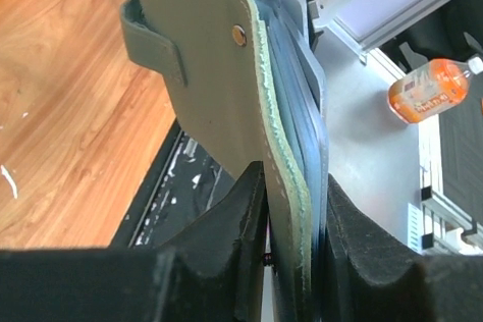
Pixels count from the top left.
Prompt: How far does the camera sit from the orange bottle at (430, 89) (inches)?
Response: Around 35.9 in.

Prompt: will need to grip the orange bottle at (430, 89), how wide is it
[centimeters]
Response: Looks like 10.5 cm.

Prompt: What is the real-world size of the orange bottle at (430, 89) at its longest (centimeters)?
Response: Estimated 20.7 cm.

